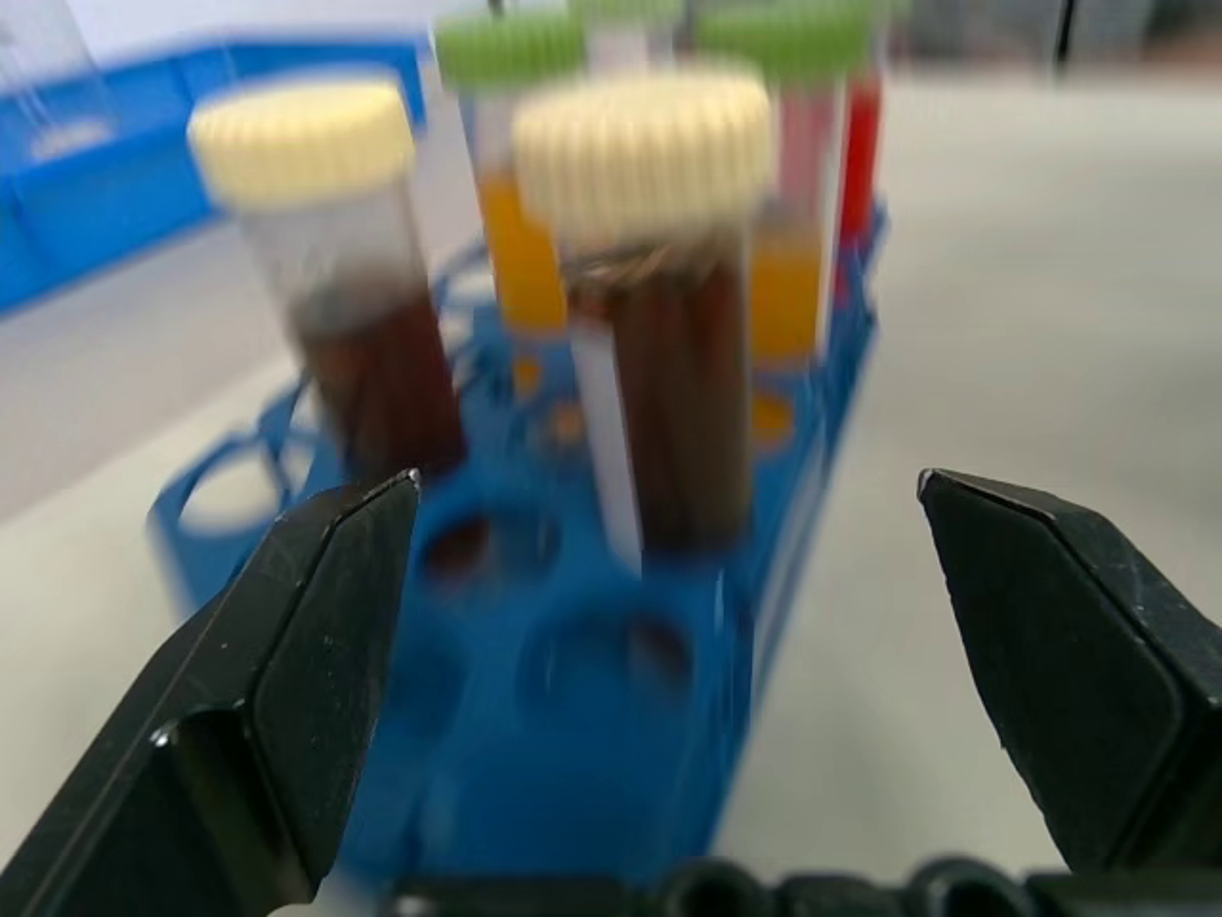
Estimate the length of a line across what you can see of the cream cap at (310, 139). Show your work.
True span ~ 3.4 cm
Edges: (197, 162), (407, 120)
Span in the image = sqrt((407 - 197)**2 + (162 - 120)**2) = 214 px
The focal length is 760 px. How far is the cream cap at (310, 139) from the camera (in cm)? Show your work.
Distance from the camera = focal length * true span / span in the image = 760 * 3.4 / 214 = 12.1 cm
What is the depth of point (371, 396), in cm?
14.3
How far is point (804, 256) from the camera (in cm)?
16.6
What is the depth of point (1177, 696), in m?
0.060
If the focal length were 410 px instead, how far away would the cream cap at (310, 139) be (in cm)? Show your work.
Distance from the camera = focal length * true span / span in the image = 410 * 3.4 / 214 = 6.5 cm
